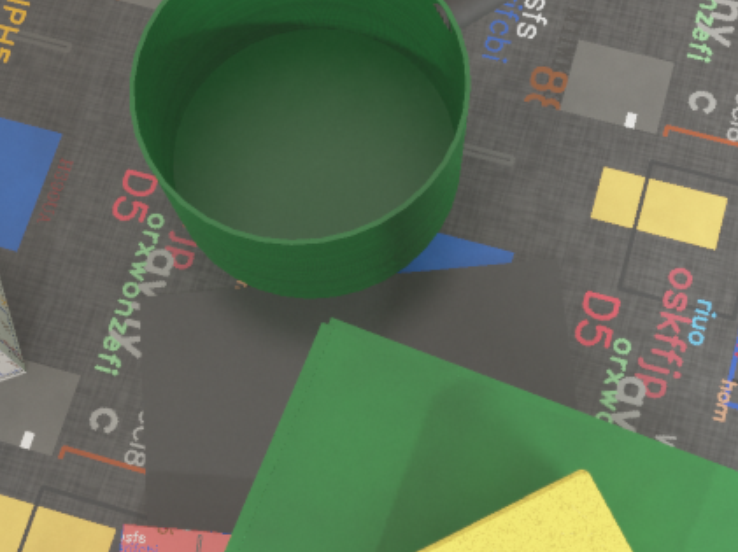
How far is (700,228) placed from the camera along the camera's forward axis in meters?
0.88

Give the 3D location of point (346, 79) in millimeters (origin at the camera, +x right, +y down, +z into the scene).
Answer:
(-15, -132, 919)

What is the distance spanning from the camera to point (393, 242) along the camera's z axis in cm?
81.6

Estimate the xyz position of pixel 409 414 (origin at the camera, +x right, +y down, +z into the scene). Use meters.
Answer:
(0.016, 0.056, 0.555)

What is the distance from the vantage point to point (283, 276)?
832mm

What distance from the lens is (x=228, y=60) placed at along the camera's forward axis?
927 millimetres

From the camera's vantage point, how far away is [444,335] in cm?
86.6

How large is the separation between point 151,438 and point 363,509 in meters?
0.34

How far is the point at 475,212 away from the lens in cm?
89.2

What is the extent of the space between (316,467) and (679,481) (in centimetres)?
14.5

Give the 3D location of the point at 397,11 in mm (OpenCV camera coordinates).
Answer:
(18, -169, 873)

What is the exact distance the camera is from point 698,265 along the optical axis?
0.88 m

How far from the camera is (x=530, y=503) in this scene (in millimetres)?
501

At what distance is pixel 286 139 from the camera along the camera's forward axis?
0.91m
